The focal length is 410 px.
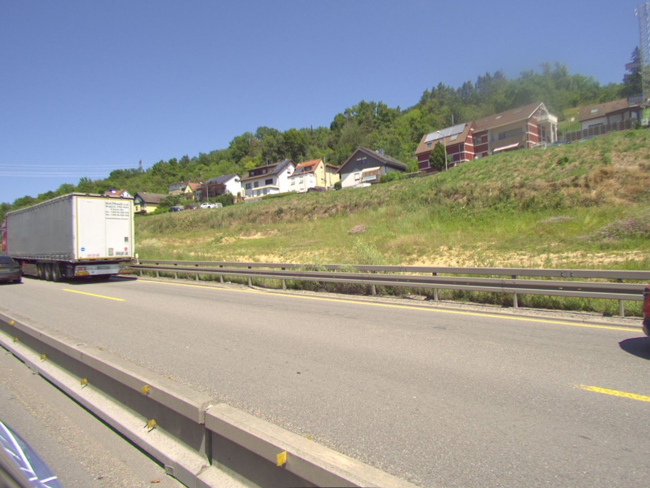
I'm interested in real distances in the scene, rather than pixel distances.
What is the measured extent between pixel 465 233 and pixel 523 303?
1702 cm

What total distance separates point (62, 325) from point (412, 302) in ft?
25.5

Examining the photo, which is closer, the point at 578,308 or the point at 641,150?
the point at 578,308

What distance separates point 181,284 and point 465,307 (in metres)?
12.6

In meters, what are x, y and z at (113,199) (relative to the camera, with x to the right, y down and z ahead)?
(-9.37, -1.93, 18.25)

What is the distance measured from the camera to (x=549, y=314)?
800 cm

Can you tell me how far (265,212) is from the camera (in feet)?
218

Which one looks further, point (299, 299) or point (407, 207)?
point (407, 207)

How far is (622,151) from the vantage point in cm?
2795

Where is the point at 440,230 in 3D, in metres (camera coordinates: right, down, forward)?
(7.97, -0.92, 27.72)

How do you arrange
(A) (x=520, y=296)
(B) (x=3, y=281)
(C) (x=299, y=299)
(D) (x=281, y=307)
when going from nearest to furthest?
(A) (x=520, y=296), (D) (x=281, y=307), (C) (x=299, y=299), (B) (x=3, y=281)

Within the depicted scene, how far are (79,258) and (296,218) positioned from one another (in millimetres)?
43790

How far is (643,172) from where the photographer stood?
2496 cm

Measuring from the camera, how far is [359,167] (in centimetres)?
7960

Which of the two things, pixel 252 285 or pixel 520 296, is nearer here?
pixel 520 296

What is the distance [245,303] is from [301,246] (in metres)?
22.3

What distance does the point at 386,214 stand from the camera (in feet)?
136

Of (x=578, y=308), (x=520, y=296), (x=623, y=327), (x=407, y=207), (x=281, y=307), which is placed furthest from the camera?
(x=407, y=207)

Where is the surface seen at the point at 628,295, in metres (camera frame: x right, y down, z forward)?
(5.63, 0.93, 7.35)

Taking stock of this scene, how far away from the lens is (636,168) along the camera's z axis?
25.7m

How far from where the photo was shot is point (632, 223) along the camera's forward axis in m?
16.3

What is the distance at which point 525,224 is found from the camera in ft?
78.1

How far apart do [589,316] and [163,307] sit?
32.0 ft
